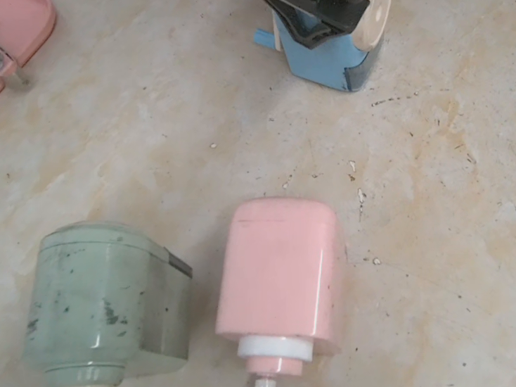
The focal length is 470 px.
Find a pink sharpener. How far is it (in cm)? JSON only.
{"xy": [286, 245], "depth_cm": 24.2}
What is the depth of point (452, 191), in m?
0.307
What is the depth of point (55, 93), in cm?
38.3
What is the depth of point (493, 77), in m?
0.342
